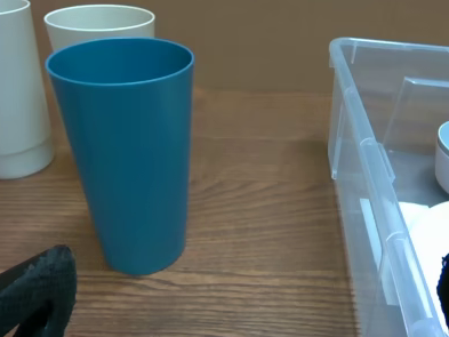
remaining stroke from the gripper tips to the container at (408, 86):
33.9 cm.
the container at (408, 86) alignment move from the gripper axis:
Right 17.1 cm, down 6.7 cm.
